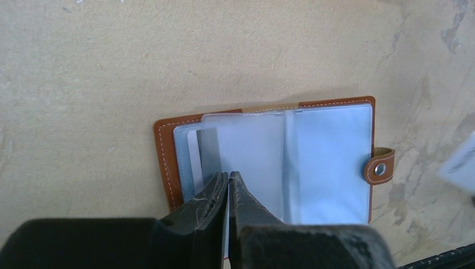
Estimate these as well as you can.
Q: Suppose you skip the wallet except when it is farther from the camera than the white credit card @ (457, 169). Do you skip the wallet?
A: Yes
Q: Which should a helper touch first if told to work through the objects from left to right in this photo, the white credit card @ (457, 169) or the wallet?
A: The wallet
Q: Applying a synthetic depth-of-field filter focused right near the lens, which would lose more detail, the wallet or the white credit card @ (457, 169)?
A: The white credit card
Q: To move the white credit card @ (457, 169) toward the frame edge it is already nearest, should the wrist yaw left or right?
A: Left
Q: If this photo were flipped horizontally, would the wallet appear on the right or left side of the gripper?
A: Left
